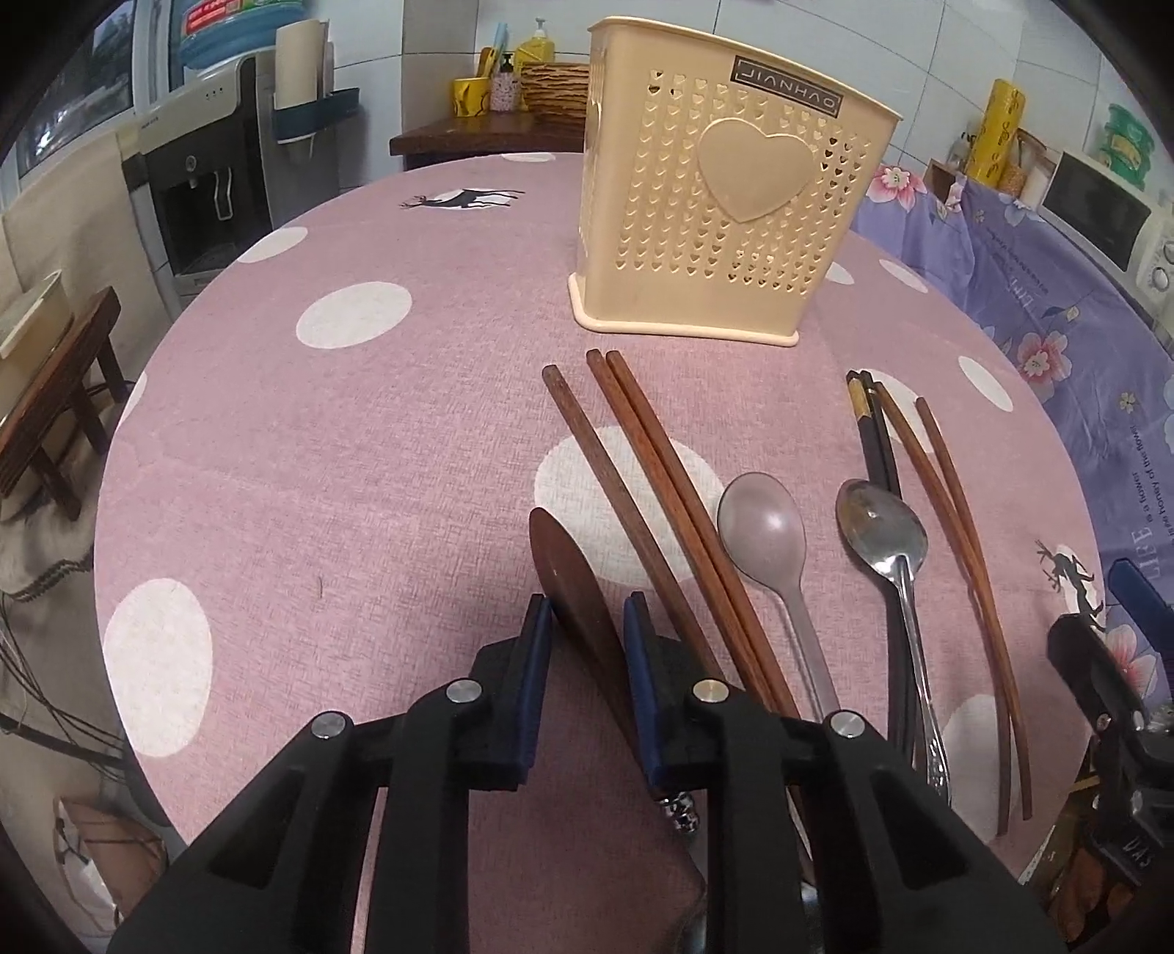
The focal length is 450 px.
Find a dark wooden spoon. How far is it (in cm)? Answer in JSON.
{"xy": [569, 581], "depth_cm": 12.8}
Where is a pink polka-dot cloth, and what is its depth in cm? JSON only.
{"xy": [340, 442], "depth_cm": 15.9}
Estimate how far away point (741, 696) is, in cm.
7.5
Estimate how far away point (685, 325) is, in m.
0.220
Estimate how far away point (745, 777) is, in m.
0.056
